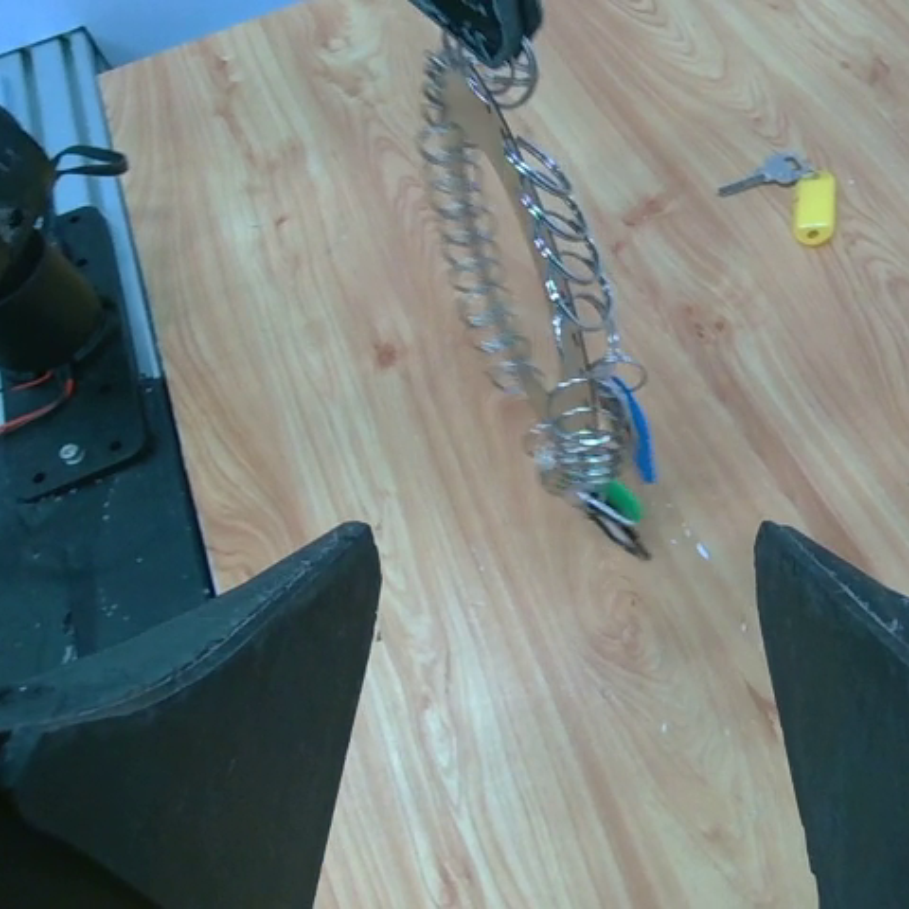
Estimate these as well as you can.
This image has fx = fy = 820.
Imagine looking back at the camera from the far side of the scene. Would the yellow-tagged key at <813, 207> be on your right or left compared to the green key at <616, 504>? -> Left.
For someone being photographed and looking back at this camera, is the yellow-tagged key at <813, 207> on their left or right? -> Left.
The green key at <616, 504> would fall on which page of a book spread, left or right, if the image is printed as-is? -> Right.
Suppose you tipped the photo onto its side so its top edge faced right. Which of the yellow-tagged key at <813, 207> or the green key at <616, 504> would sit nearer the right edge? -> The yellow-tagged key.
